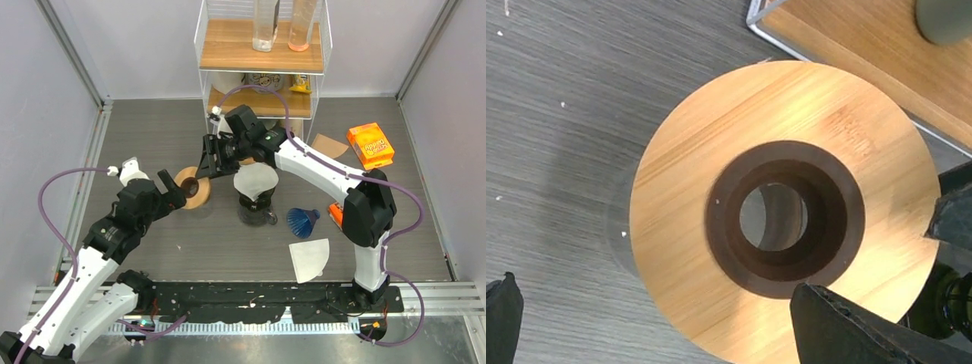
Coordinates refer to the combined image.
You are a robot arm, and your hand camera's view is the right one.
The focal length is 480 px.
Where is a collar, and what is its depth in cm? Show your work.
Location: (698, 258)
Opposite edges: (644, 281), (923, 139)
Apparent size = sqrt((923 - 644)**2 + (281 - 139)**2) = 313 px
Real size ~ 11.8 cm
Depth = focal length * real size / apparent size = 480 * 11.8 / 313 = 18.1 cm
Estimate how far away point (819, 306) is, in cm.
12.5
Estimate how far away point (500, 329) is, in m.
0.131
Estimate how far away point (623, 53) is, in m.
0.325
